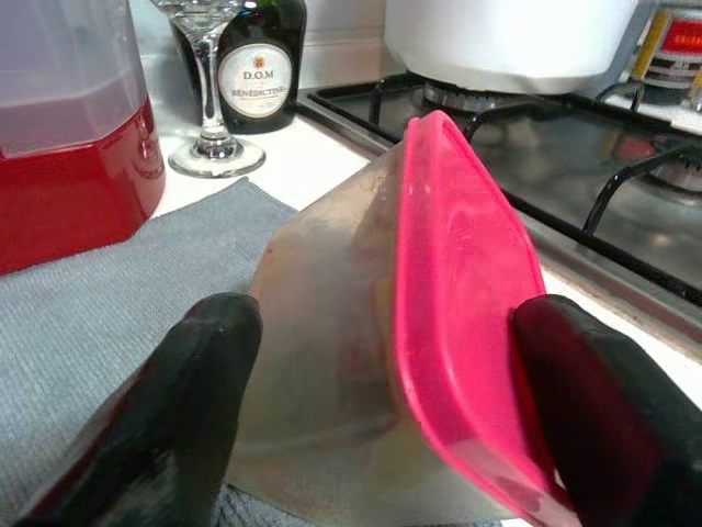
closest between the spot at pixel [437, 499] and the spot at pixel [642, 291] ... The spot at pixel [437, 499].
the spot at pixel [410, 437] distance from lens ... 0.07 m.
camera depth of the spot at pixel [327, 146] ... 0.34 m.
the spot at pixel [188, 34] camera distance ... 0.25 m.
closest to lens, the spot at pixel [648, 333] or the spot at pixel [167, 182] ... The spot at pixel [648, 333].
